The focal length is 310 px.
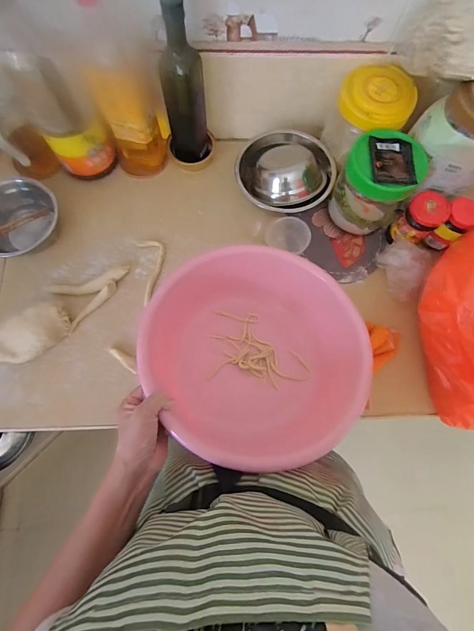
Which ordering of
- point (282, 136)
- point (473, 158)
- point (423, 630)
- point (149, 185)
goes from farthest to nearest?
point (149, 185)
point (282, 136)
point (473, 158)
point (423, 630)

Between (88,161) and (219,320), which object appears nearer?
(219,320)

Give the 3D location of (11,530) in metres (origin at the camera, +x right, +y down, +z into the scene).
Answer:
(-0.816, 0.778, 1.107)

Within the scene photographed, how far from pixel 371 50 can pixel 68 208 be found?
24.02 inches

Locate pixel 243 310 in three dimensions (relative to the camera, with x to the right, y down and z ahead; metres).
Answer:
(0.012, -0.008, 0.532)

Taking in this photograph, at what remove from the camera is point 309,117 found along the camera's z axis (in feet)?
2.21

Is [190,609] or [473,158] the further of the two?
[473,158]

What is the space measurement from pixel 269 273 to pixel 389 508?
1150mm

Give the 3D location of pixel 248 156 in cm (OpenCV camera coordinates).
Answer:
(2.1, -29.9, 57.6)

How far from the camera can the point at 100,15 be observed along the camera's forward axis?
432 mm

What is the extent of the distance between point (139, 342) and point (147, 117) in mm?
414

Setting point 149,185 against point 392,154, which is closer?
point 392,154

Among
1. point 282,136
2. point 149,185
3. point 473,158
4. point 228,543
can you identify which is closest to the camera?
point 228,543

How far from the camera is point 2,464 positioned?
3.740ft

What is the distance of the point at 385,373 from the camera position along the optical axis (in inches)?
22.34

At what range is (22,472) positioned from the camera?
116.8 cm

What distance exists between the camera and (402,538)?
3.591 feet

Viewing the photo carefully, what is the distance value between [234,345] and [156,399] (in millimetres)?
191

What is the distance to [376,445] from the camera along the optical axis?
119.6 cm

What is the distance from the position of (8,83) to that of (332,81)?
57.2 cm

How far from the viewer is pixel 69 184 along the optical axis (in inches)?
24.78

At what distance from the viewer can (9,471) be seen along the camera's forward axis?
44.24 inches

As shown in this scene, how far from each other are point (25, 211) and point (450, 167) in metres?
0.76
